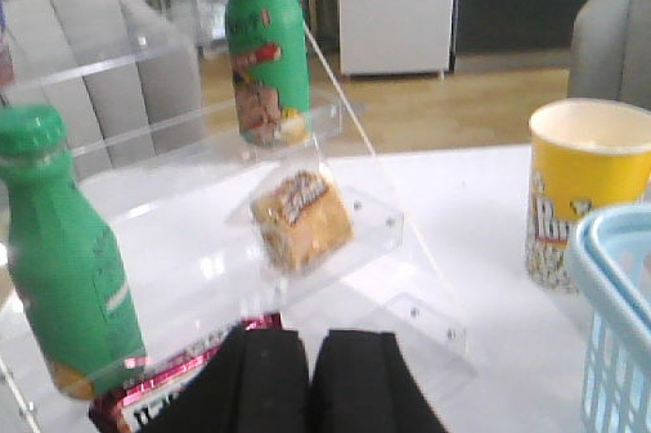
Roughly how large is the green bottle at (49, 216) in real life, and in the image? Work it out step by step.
True size ≈ 19.1 cm
Opposite edges: (12, 106), (107, 389)
Apparent size = √((107 − 12)² + (389 − 106)²) = 299 px
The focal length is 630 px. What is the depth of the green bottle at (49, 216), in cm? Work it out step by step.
Distance = focal length × true size / apparent size = 630 × 19.1 / 299 = 40.2 cm
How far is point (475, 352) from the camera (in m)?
0.596
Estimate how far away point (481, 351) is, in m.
0.597
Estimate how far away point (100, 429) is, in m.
0.400
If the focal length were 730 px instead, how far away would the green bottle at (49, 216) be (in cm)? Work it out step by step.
Distance = focal length × true size / apparent size = 730 × 19.1 / 299 = 46.6 cm
